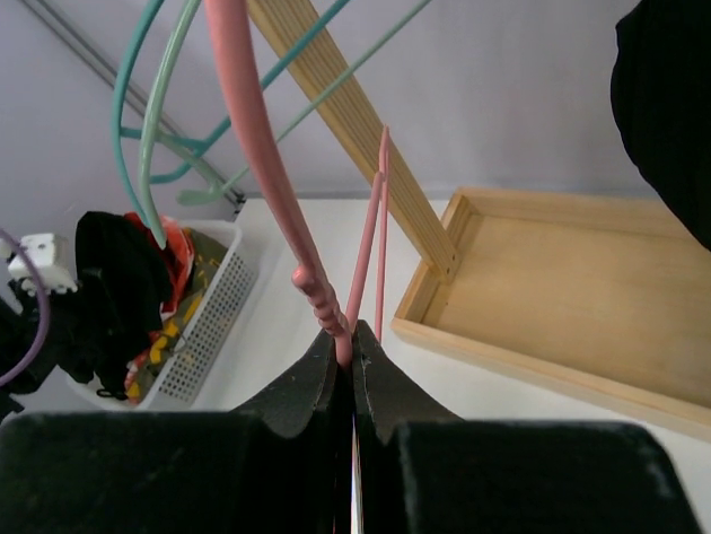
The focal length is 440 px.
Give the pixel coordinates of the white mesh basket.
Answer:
(217,305)

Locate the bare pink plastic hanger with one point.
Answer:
[259, 141]

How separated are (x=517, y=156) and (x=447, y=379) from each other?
0.33 meters

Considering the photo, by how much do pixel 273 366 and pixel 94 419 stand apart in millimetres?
685

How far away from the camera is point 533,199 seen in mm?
580

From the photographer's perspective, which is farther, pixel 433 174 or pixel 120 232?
pixel 433 174

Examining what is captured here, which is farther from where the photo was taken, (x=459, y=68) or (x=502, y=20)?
(x=459, y=68)

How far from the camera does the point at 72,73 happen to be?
752mm

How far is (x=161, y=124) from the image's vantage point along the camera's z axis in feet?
2.85

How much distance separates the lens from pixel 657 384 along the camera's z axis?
44.1 centimetres

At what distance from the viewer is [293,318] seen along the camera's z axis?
729 mm

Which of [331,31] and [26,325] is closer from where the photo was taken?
[26,325]

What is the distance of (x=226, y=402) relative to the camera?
68.8 cm

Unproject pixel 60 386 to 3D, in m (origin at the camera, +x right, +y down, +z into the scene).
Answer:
(-0.525, 0.213, 0.778)

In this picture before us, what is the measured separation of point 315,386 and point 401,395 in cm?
1.8

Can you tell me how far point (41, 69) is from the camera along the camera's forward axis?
28.16 inches

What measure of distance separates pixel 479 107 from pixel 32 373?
2.031ft

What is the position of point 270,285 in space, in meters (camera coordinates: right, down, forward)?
(-0.154, 0.033, 0.801)

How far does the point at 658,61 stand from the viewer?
266 mm
